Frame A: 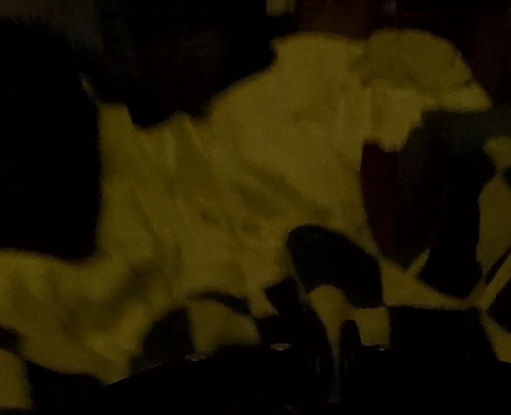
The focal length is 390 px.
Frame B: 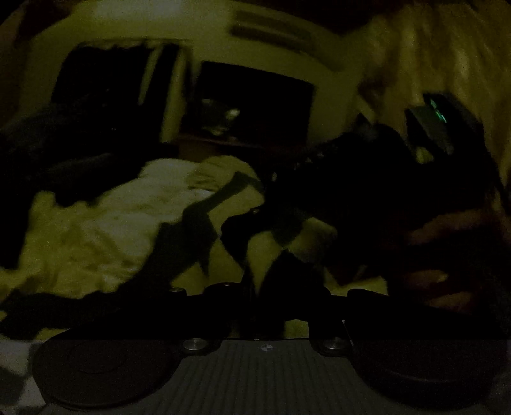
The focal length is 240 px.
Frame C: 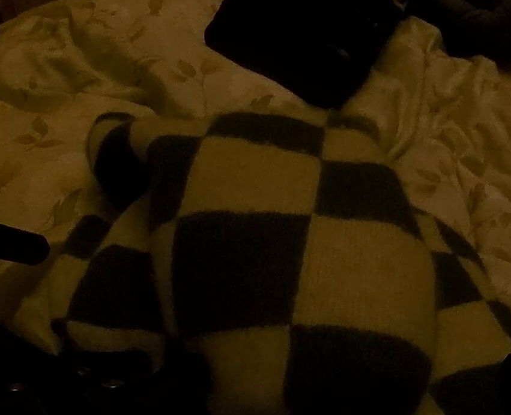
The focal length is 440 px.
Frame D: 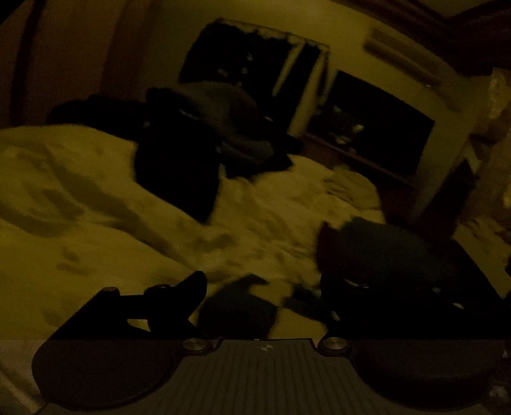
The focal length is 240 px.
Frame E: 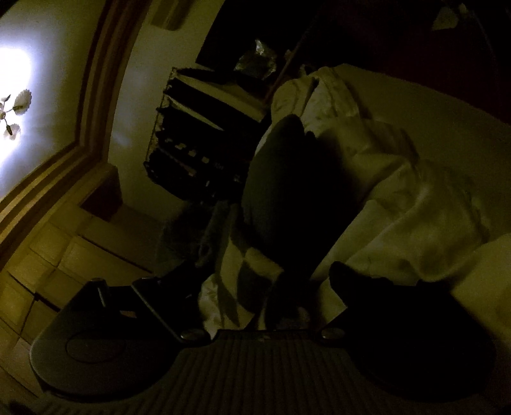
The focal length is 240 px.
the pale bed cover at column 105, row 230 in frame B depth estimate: 42 centimeters.
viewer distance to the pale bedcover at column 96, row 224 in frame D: 26 centimeters.
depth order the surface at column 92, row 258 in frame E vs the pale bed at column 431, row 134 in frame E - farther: The surface at column 92, row 258 in frame E.
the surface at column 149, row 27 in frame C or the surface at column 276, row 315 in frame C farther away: The surface at column 149, row 27 in frame C.
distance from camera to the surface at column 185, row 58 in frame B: 159 centimeters.
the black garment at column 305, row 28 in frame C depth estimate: 50 centimeters.
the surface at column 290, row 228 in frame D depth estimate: 59 centimeters.
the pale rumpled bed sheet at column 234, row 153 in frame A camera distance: 46 centimeters.
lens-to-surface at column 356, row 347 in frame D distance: 6 centimeters.
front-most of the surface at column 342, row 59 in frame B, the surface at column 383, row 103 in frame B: The surface at column 383, row 103 in frame B.
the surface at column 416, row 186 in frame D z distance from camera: 196 centimeters.
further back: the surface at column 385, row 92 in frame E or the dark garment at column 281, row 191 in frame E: The surface at column 385, row 92 in frame E.
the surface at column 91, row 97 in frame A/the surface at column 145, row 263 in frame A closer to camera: The surface at column 145, row 263 in frame A.
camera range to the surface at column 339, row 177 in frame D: 107 centimeters.
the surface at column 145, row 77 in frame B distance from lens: 152 centimeters.
